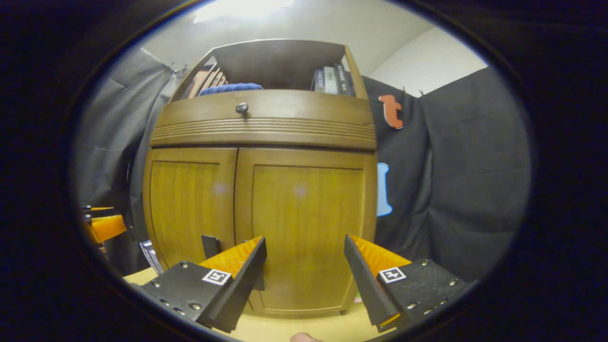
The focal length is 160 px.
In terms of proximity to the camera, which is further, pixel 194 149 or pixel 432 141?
pixel 432 141

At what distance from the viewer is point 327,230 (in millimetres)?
259

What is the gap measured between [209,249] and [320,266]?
218mm

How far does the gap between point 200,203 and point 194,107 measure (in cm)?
23.9

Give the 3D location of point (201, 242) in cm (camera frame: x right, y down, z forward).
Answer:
(-20.9, 15.3, 22.5)

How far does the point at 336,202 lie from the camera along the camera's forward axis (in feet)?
0.863

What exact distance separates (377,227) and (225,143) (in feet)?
3.402

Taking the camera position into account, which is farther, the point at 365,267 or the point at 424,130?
the point at 424,130

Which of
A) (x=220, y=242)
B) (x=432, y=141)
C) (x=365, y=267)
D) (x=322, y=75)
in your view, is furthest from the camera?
(x=432, y=141)

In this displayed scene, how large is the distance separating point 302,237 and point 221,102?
1.140 ft

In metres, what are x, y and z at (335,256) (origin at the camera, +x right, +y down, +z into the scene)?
(0.060, 0.185, 0.258)

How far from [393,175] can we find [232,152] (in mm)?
1003

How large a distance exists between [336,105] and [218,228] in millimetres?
363

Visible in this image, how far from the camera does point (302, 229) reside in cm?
25.4

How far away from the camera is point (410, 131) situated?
953 millimetres

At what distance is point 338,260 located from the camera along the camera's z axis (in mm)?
259

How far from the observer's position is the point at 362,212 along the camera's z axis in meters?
0.267

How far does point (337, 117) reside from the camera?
11.00 inches

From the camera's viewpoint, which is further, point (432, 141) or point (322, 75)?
point (432, 141)

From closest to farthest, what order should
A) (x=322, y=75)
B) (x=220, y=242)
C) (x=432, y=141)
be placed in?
(x=220, y=242)
(x=322, y=75)
(x=432, y=141)

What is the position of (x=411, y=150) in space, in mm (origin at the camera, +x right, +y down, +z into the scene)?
(810, -206, 942)

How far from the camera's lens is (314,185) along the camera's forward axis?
260 mm

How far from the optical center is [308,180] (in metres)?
0.259
